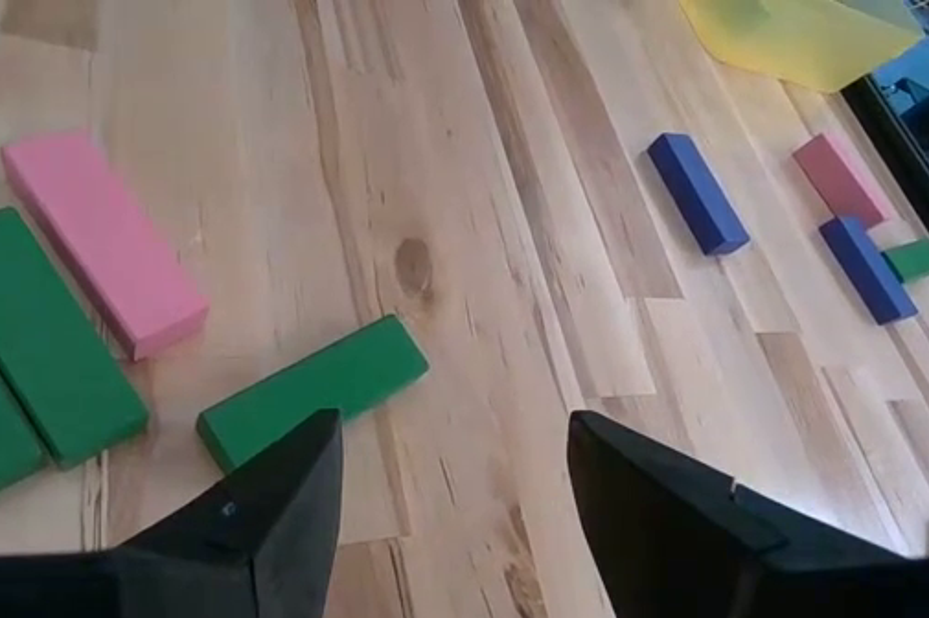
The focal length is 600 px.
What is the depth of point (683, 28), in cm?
45.6
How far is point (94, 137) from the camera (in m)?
0.209
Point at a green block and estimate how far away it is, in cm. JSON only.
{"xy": [17, 302], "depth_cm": 15.9}
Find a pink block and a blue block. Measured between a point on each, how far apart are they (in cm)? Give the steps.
Pink block: at (114, 251), depth ≈ 17.6 cm
Blue block: at (716, 227), depth ≈ 32.3 cm
Gap across the image ≈ 25.4 cm
Depth gap = 32.3 − 17.6 = 14.7 cm
Distance = √(gap across the image² + depth gap²) = √(25.4² + 14.7²) = 29.3 cm
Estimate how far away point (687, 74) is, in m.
0.423
